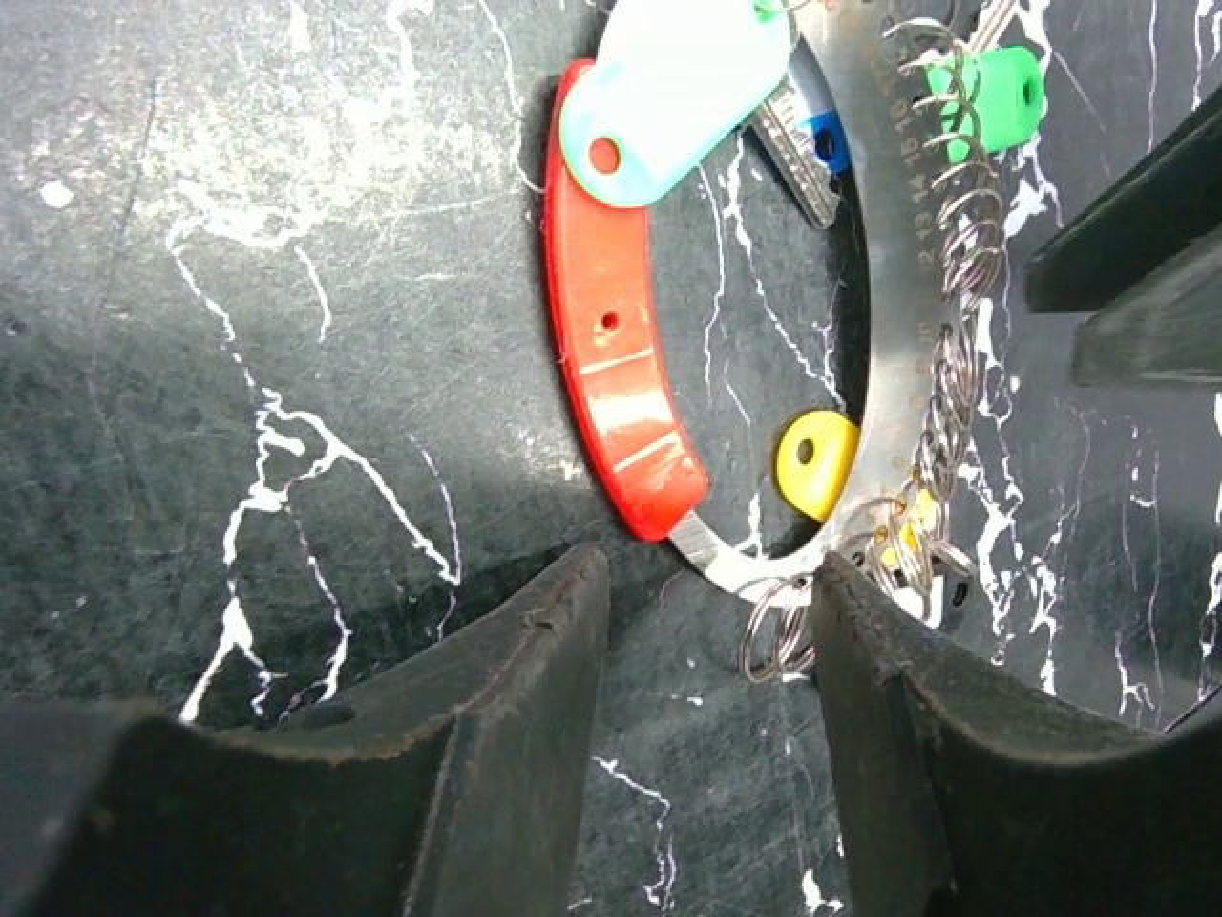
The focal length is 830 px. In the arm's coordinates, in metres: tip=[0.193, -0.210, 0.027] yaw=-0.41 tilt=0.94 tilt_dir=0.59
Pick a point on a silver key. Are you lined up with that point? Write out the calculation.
Silver key: at (781, 132)
Where the gripper would land, going straight down: (670, 552)
Offset right in the image ≈ 0.020 m
Offset up in the image ≈ 0.079 m
Image right, in the arm's axes = (cos(yaw), sin(yaw)) = (cos(-0.41), sin(-0.41)) = (0.917, -0.399)
Image up, in the arm's axes = (-sin(yaw), cos(yaw)) = (0.399, 0.917)
Move = offset right × image right + offset up × image up = 0.020 × (0.917, -0.399) + 0.079 × (0.399, 0.917) = (0.050, 0.064) m
Goal = tip + move = (0.193, -0.210) + (0.050, 0.064) = (0.243, -0.146) m
Distance to move = √(0.050² + 0.064²) = 0.081 m
Lined up (within 0.02 m)? 0.081 ≥ 0.02, so no
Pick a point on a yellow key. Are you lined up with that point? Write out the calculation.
Yellow key: at (820, 438)
Where the gripper would land, going straight down: (670, 552)
Offset right in the image ≈ 0.037 m
Offset up in the image ≈ 0.019 m
Image right, in the arm's axes = (cos(yaw), sin(yaw)) = (cos(-0.41), sin(-0.41)) = (0.917, -0.399)
Image up, in the arm's axes = (-sin(yaw), cos(yaw)) = (0.399, 0.917)
Move = offset right × image right + offset up × image up = 0.037 × (0.917, -0.399) + 0.019 × (0.399, 0.917) = (0.042, 0.003) m
Goal = tip + move = (0.193, -0.210) + (0.042, 0.003) = (0.235, -0.207) m
Distance to move = √(0.042² + 0.003²) = 0.042 m
Lined up (within 0.02 m)? 0.042 ≥ 0.02, so no
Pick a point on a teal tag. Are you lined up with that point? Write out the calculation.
Teal tag: at (690, 65)
Where the gripper would land, going straight down: (670, 552)
Offset right in the image ≈ -0.005 m, ignoring height (the point only appears right of the landing spot because of the viewpoint)
Offset up in the image ≈ 0.084 m
Image right, in the arm's axes = (cos(yaw), sin(yaw)) = (cos(-0.41), sin(-0.41)) = (0.917, -0.399)
Image up, in the arm's axes = (-sin(yaw), cos(yaw)) = (0.399, 0.917)
Move = offset right × image right + offset up × image up = -0.005 × (0.917, -0.399) + 0.084 × (0.399, 0.917) = (0.029, 0.079) m
Goal = tip + move = (0.193, -0.210) + (0.029, 0.079) = (0.222, -0.131) m
Distance to move = √(0.029² + 0.079²) = 0.084 m
Lined up (within 0.02 m)? 0.084 ≥ 0.02, so no
